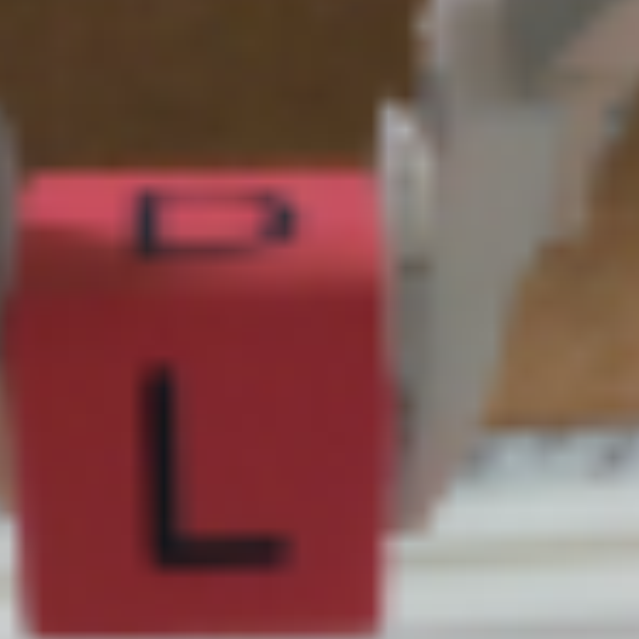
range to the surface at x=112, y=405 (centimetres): 18.2
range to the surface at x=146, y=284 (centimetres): 18.0
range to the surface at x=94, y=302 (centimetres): 17.8
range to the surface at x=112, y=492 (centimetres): 18.5
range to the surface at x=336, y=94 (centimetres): 36.7
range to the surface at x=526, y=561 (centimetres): 24.5
